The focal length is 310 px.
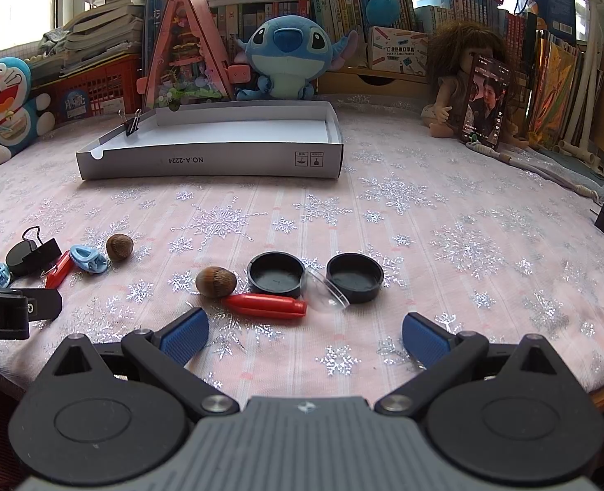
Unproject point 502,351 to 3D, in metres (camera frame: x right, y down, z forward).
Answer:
(0.063, 0.034, 0.077)

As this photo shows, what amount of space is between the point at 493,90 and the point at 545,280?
39.2 cm

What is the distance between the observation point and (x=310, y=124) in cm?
44.6

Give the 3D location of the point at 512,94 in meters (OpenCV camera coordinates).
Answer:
(0.382, -0.275, 0.412)

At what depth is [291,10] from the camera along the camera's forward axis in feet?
1.619

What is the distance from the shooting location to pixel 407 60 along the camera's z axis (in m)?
0.521

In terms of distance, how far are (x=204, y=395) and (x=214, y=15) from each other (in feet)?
2.256

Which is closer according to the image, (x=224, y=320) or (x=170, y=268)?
(x=224, y=320)

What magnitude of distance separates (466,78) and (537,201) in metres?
0.290

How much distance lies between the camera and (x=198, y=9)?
388 millimetres

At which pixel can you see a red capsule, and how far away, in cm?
(266,305), 15.7 cm

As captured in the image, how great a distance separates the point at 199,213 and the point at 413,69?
1.786ft

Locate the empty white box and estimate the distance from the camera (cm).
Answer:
[212, 160], 28.2 cm

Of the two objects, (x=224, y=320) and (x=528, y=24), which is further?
(x=528, y=24)

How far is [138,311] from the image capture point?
15.5 cm

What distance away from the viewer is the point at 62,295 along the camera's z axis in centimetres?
15.7

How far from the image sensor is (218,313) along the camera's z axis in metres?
0.160

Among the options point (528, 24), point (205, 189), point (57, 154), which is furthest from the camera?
point (528, 24)

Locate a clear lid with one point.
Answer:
[324, 294]

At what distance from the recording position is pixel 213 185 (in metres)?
0.277
